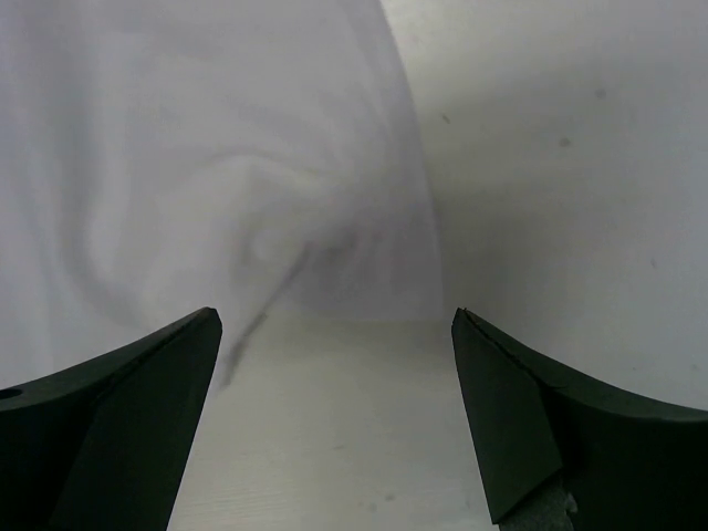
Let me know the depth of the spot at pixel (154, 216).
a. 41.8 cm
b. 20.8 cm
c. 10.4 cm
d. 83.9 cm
b. 20.8 cm
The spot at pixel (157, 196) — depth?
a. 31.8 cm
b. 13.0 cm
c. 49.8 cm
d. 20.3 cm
d. 20.3 cm
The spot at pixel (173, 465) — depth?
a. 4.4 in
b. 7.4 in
a. 4.4 in
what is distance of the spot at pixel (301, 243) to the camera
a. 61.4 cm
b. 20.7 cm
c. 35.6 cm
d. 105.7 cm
b. 20.7 cm
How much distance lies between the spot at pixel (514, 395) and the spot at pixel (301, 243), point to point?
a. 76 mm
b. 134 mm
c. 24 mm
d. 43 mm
b. 134 mm
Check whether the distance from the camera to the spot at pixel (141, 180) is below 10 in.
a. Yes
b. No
a. Yes
